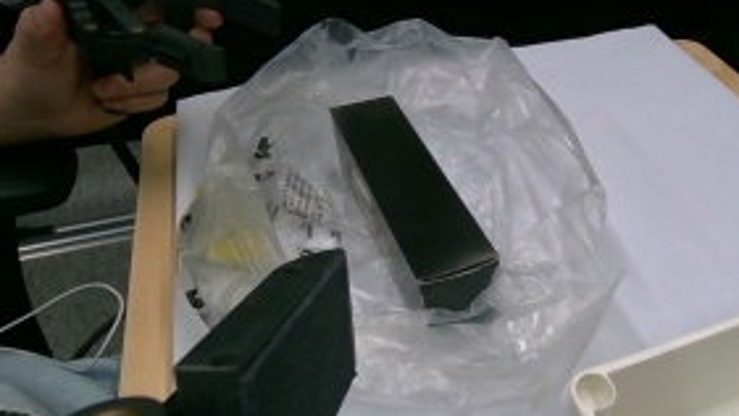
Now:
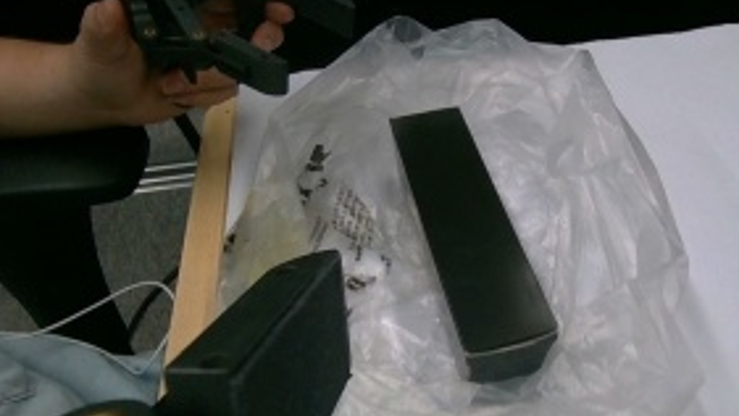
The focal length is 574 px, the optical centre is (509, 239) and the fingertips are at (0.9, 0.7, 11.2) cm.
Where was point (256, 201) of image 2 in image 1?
[209, 180]
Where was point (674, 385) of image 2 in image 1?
[603, 282]
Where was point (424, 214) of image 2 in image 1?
[372, 183]
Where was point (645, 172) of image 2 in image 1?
[561, 124]
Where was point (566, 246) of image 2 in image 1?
[500, 207]
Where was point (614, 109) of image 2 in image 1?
[528, 78]
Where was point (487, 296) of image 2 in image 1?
[432, 238]
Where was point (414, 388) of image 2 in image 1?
[374, 322]
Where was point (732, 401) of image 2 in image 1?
[649, 303]
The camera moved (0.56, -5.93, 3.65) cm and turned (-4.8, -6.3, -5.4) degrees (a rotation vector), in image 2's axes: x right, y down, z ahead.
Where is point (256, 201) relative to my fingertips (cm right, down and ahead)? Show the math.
Same point in image 1: (209, 180)
Lens distortion: small
With the camera's turn undone = (209, 180) rotated by (4.8, 6.3, 5.4) degrees = (290, 111)
Parallax in y = 111 - 201 = -90 px
Pixels from centre = 111 - 239 = -128 px
Depth = (focal length × move down - pixels from centre × move ahead) / parallax = (574 × (-5.93) - (-128) × 3.65) / (-90) = (-3403.82 - (-467.2)) / (-90) = -2936.62 / (-90) = 32.6 cm
Right of the camera = (x - centre x) × depth / focal length = (256 - 509) × 32.6 / 574 = -14.4 cm
Down from the camera = (y - centre y) × depth / focal length = (201 - 239) × 32.6 / 574 = -2.2 cm
Offset = (right, down, depth) - fingertips = (-14.4, -2.2, 32.6) - (0.9, 0.7, 11.2) = (-15.3, -2.9, 21.4) cm
Between the fingers? no
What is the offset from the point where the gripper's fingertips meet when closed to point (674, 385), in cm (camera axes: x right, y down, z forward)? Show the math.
Same point in image 1: (603, 282)
Lens distortion: small
With the camera's turn undone = (603, 282) rotated by (4.8, 6.3, 5.4) degrees = (666, 246)
Parallax in y = 246 - 385 = -139 px
Pixels from centre = 246 - 239 = 7 px
Depth = (focal length × move down - pixels from centre × move ahead) / parallax = (574 × (-5.93) - 7 × 3.65) / (-139) = (-3403.82 - 25.55) / (-139) = -3429.37 / (-139) = 24.7 cm
Right of the camera = (x - centre x) × depth / focal length = (674 - 509) × 24.7 / 574 = 7.1 cm
Down from the camera = (y - centre y) × depth / focal length = (385 - 239) × 24.7 / 574 = 6.3 cm
Offset = (right, down, depth) - fingertips = (7.1, 6.3, 24.7) - (0.9, 0.7, 11.2) = (6.2, 5.6, 13.5) cm
Between the fingers? no
